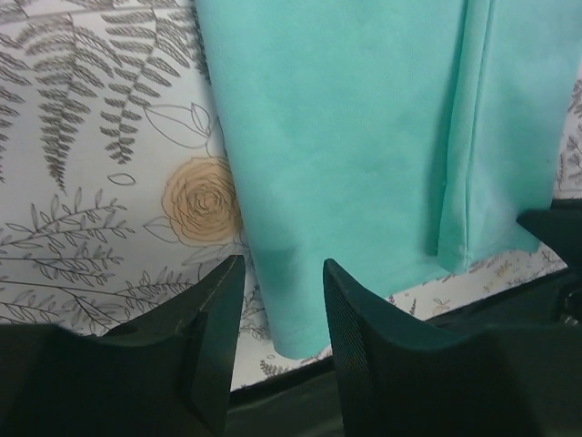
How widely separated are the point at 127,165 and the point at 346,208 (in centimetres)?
10.2

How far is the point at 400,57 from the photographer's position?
6.43 inches

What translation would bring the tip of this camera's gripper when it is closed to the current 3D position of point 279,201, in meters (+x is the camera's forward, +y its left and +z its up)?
(0.009, 0.001, 0.027)

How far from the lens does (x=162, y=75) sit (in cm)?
12.7

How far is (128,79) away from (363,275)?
0.487 feet

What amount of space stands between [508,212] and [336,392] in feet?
0.605

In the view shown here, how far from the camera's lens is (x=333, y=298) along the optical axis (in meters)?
0.112

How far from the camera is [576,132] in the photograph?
244 mm

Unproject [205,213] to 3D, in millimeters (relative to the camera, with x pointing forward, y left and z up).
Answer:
(153, 33, 4)

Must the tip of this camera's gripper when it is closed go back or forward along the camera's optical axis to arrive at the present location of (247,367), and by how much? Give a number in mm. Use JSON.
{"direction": "forward", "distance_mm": 48}

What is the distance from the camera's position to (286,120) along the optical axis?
5.87 inches

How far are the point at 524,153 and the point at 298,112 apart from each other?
0.152 meters

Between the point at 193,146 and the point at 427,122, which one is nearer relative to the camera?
the point at 193,146

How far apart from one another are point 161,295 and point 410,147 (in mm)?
141

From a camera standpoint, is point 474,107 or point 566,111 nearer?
point 474,107

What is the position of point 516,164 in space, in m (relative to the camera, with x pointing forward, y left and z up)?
(0.213, -0.141, 0.035)

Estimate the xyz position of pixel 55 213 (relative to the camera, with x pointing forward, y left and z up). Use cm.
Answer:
(12.9, 8.3, 0.3)

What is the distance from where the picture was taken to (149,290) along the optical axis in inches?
6.13

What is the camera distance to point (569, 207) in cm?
22.6

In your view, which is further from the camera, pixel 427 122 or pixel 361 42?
pixel 427 122

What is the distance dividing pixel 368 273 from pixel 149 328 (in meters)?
0.149

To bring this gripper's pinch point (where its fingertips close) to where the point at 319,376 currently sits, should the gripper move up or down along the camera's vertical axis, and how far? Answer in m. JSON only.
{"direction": "down", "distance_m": 0.080}

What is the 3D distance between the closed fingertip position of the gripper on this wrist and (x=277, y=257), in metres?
0.018

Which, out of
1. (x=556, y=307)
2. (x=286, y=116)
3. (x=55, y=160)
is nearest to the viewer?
(x=55, y=160)

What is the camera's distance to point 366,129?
0.168 metres

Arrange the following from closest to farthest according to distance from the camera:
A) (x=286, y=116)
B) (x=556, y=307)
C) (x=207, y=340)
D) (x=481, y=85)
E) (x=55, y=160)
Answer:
(x=207, y=340), (x=55, y=160), (x=286, y=116), (x=481, y=85), (x=556, y=307)

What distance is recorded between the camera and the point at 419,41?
164mm
